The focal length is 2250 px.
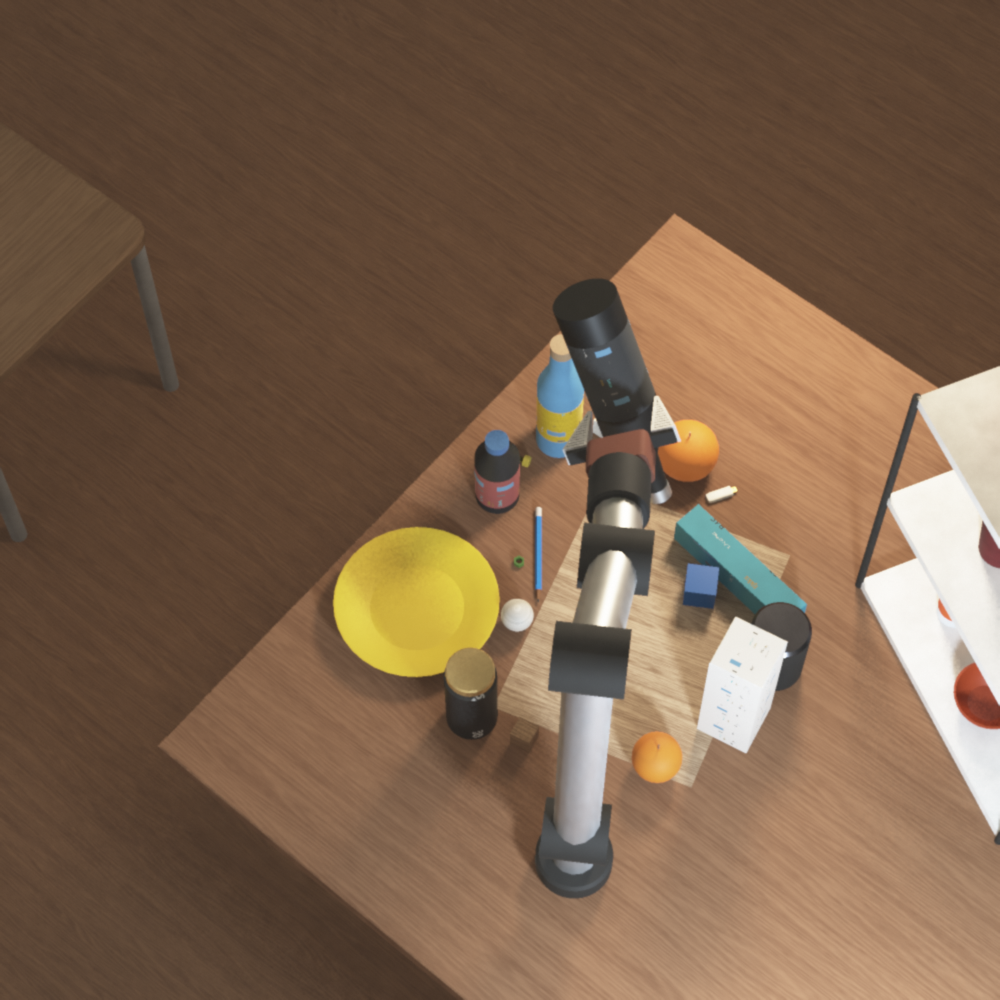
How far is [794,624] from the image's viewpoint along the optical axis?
8.927 feet

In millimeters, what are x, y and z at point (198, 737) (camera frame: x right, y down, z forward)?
(-372, 293, 2773)

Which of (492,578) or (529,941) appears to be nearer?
(529,941)

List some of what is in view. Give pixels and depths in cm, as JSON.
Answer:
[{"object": "ball", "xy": [517, 615], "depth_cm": 280.7}, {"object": "block", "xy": [524, 734], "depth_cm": 273.8}]

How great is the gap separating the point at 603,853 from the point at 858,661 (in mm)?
462

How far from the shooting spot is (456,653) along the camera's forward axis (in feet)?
8.745

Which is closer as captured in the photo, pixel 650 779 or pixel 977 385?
pixel 977 385

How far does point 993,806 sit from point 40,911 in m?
1.552

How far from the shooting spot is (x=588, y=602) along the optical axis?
229.6cm

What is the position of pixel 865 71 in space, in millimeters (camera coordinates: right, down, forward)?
(696, -816, 4277)

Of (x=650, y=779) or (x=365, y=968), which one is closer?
(x=650, y=779)

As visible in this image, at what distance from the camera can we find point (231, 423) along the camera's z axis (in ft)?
12.841

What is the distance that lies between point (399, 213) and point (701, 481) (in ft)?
4.467

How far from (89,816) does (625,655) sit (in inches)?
62.92

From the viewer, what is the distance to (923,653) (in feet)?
9.211

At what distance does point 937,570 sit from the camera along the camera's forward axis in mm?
2610

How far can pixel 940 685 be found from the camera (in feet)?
9.143

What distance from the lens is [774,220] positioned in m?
4.114
